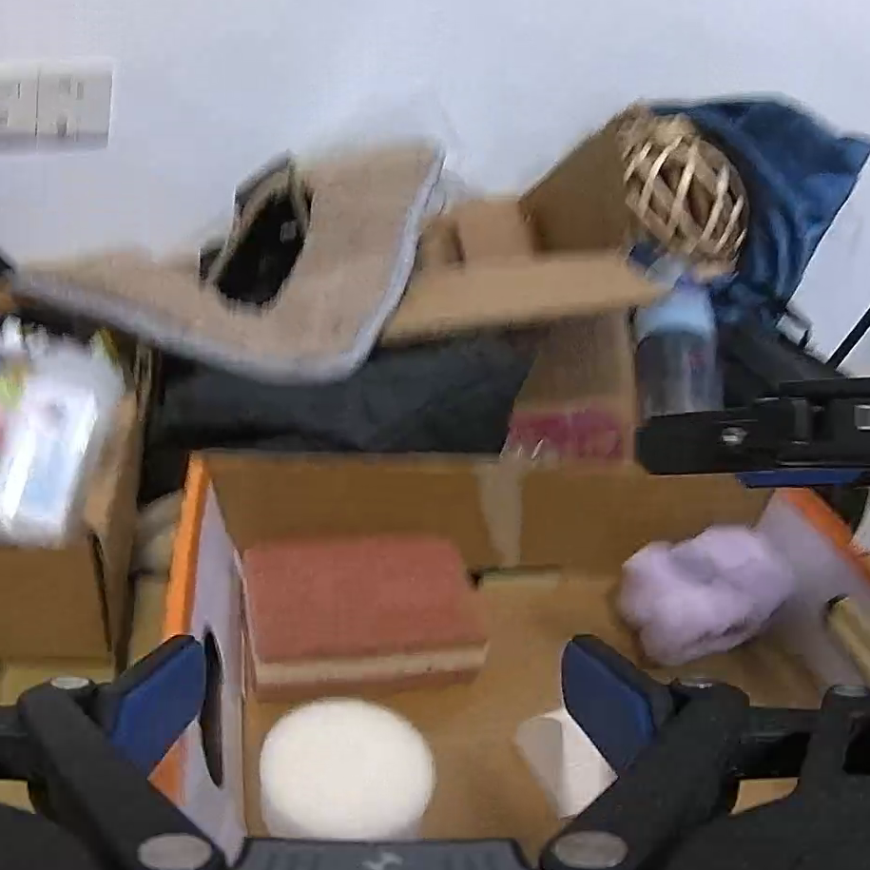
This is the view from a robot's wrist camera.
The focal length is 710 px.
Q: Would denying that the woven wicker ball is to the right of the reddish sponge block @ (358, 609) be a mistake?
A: yes
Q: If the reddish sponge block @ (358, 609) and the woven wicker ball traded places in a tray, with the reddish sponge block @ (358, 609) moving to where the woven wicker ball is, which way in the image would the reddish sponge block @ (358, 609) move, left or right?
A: right
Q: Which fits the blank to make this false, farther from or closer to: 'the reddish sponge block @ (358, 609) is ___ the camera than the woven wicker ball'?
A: farther from
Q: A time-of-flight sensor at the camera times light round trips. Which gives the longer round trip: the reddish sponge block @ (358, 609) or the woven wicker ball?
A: the woven wicker ball
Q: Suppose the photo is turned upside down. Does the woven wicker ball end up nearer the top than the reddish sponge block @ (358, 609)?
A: no
